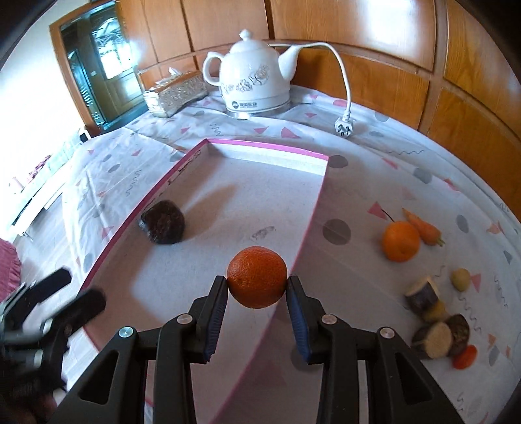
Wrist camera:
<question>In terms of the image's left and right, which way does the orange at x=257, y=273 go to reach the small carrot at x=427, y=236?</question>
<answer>right</answer>
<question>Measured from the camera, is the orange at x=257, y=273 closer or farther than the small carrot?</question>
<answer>closer</answer>
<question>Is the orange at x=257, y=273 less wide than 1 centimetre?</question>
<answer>no</answer>
